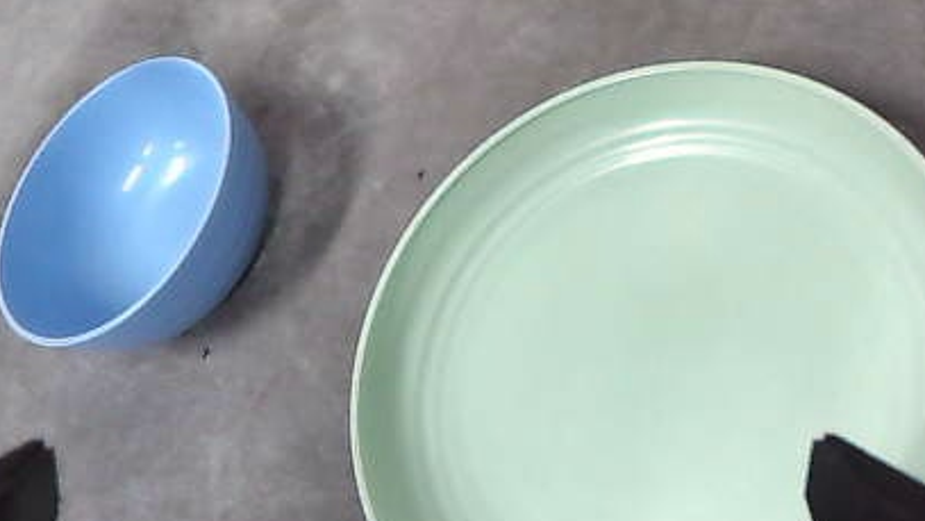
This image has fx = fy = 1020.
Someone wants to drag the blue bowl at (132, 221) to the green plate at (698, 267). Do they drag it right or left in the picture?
Right.
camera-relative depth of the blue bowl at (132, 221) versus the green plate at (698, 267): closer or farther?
Farther.
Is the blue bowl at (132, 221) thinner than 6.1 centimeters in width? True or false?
False.
